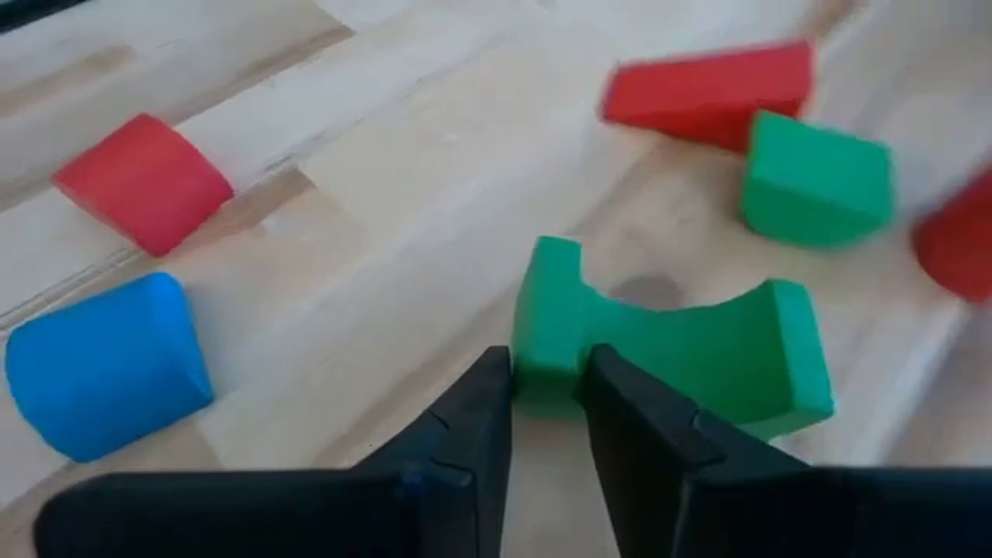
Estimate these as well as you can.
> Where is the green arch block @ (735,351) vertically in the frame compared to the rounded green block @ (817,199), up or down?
Down.
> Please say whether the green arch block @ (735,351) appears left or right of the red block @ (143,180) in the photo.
Right.
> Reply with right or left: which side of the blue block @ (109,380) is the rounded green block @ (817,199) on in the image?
Right.
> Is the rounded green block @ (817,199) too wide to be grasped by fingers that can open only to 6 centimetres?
No.
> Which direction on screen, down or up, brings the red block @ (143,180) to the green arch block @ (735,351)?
Down.
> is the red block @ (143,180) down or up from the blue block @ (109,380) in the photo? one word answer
Up.
